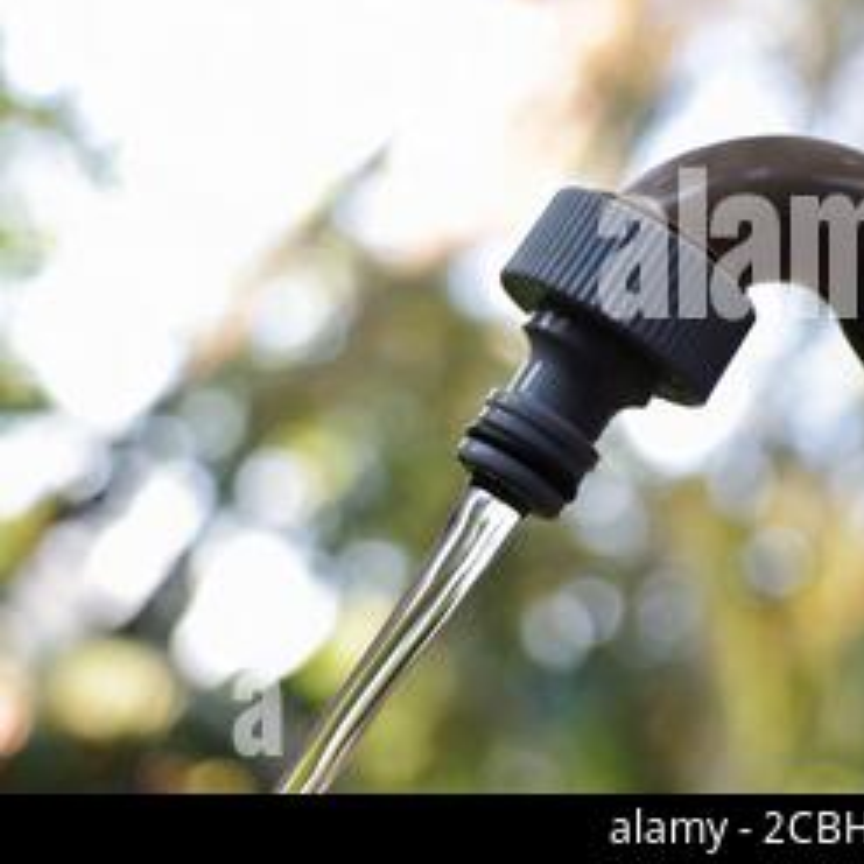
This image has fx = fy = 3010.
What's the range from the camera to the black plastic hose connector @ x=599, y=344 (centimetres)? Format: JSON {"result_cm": 37.7}
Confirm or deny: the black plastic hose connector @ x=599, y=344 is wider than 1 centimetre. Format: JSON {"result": true}
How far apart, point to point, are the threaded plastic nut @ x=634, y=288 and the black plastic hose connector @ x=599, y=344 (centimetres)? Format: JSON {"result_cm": 0.9}
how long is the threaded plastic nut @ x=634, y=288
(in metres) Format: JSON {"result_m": 0.030}
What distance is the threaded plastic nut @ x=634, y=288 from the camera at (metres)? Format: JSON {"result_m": 0.375}
